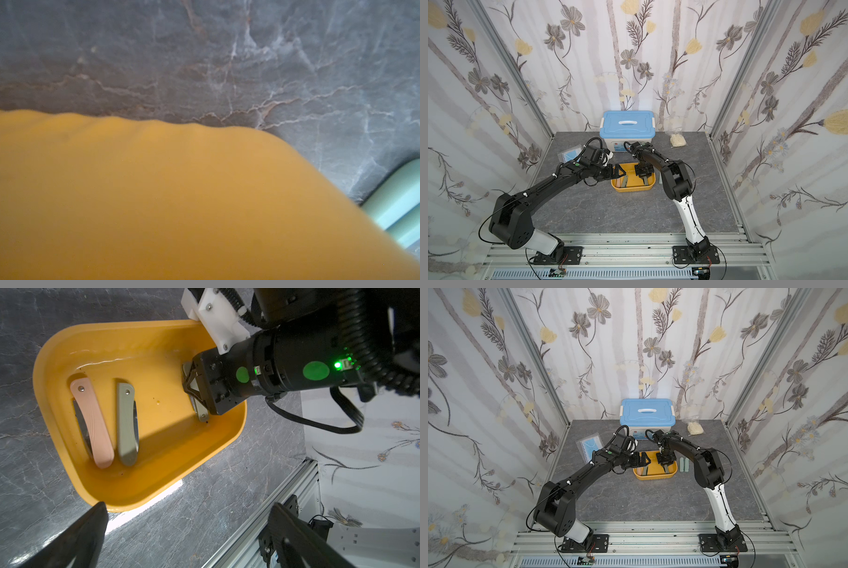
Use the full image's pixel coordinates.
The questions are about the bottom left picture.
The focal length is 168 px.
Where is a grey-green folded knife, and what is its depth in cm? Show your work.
Pixel: (127, 425)
Endpoints: (126, 383), (128, 465)
Size in pixels = √((128 − 126)² + (465 − 383)²) = 82 px
True size ≈ 9.9 cm
Distance = focal length × true size / size in pixels = 168 × 9.9 / 82 = 20.3 cm
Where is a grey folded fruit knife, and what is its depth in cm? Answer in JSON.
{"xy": [199, 413], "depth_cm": 28.8}
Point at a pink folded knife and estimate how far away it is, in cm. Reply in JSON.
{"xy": [92, 425], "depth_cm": 19.0}
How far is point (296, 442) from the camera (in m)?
0.550
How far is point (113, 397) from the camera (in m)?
0.211
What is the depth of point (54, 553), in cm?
6.3
